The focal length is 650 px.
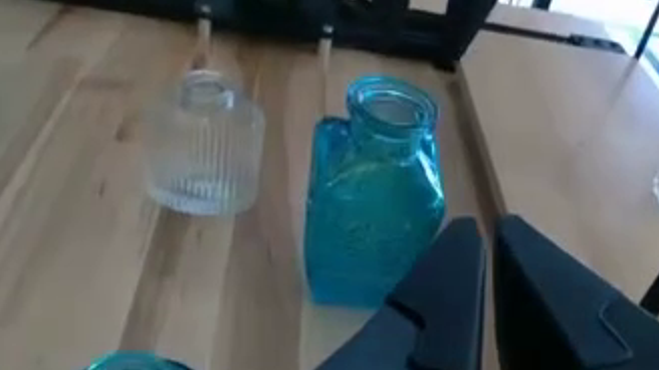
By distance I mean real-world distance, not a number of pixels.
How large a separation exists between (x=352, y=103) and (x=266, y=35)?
0.316 meters

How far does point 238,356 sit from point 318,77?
28.9 centimetres

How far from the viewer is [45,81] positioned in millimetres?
502

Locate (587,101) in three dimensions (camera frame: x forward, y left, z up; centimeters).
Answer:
(52.4, -21.9, 7.0)

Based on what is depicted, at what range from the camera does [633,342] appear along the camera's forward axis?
0.061m

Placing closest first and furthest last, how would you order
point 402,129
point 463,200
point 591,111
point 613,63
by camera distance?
point 402,129 < point 463,200 < point 591,111 < point 613,63

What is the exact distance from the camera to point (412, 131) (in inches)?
12.06

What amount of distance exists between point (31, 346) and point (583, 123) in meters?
0.396

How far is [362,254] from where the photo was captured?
344 millimetres

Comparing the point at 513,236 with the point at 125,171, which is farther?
the point at 125,171

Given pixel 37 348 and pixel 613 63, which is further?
pixel 613 63

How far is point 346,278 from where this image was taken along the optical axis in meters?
0.359

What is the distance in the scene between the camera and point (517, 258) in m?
0.084

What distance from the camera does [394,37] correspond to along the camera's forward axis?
0.608 metres

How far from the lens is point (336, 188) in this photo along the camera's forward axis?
32.2 cm

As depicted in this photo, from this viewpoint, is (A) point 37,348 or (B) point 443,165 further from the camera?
(B) point 443,165

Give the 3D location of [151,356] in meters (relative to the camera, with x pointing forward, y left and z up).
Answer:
(0.237, 0.059, -0.058)

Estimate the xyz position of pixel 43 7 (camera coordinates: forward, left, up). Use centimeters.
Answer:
(58.3, 24.1, 15.3)

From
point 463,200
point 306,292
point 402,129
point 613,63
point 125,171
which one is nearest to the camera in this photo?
point 402,129

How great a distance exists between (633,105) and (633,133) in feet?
0.162

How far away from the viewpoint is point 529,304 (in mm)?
75

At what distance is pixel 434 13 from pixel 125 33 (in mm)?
312

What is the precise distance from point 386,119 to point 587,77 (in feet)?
1.059
